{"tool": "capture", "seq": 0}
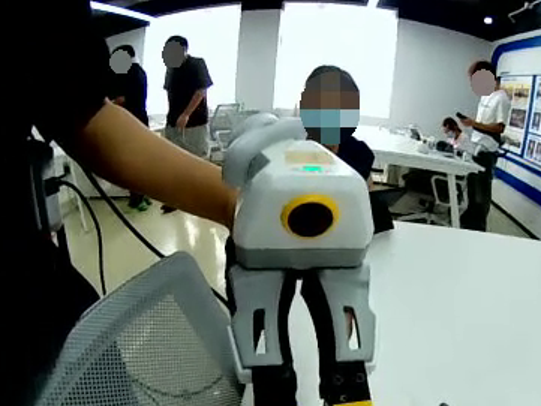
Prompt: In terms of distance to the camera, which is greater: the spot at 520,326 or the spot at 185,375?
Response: the spot at 520,326

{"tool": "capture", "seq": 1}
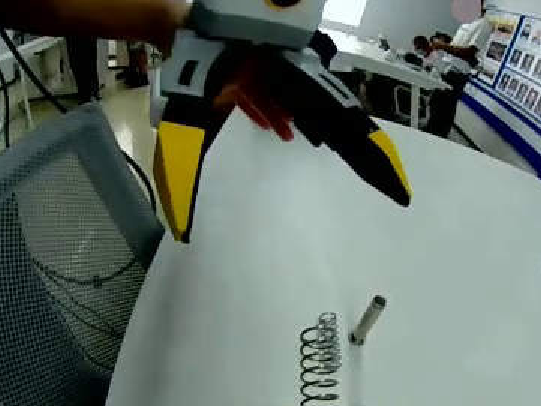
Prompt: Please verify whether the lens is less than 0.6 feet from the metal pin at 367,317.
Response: no

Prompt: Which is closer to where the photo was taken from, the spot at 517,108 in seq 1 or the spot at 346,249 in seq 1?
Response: the spot at 346,249 in seq 1

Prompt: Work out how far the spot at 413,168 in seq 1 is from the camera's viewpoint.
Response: 1.9 feet

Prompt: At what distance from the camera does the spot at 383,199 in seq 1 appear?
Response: 1.5 feet

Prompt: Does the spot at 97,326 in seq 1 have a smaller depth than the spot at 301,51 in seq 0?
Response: yes

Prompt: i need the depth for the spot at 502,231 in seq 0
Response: 8.9 feet

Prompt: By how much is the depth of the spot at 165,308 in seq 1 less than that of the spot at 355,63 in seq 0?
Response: 13.0 feet

